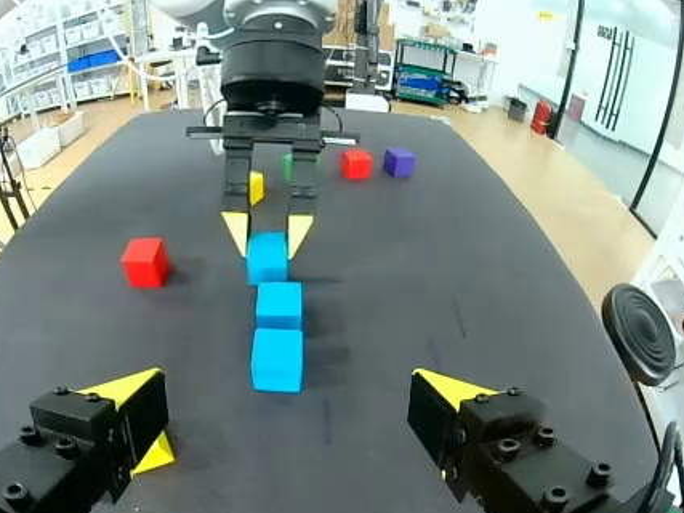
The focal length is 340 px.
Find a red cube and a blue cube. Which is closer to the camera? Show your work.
Red cube: pixel (146, 258), depth ≈ 25.4 cm
Blue cube: pixel (277, 355), depth ≈ 19.5 cm
Comparison: 19.5 < 25.4
Closer to the camera: blue cube
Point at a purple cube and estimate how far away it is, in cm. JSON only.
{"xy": [398, 164], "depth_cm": 42.1}
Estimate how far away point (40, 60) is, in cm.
319.0
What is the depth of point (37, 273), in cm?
27.3
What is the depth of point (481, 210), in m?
0.382
